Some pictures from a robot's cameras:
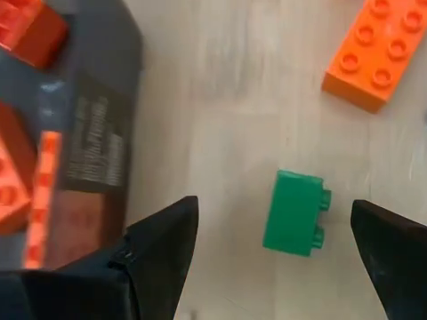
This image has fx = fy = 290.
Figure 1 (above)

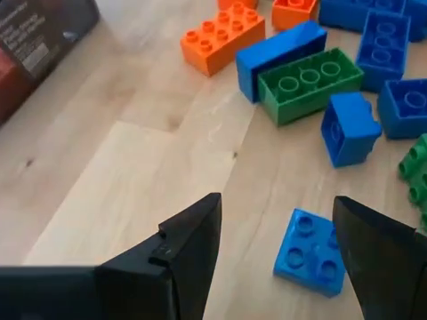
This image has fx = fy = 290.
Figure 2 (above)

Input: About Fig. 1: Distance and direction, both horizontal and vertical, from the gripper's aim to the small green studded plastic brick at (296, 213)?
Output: right 0.7 centimeters; down 0.3 centimeters
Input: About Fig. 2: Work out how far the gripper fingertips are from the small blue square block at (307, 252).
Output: 4.8 centimeters
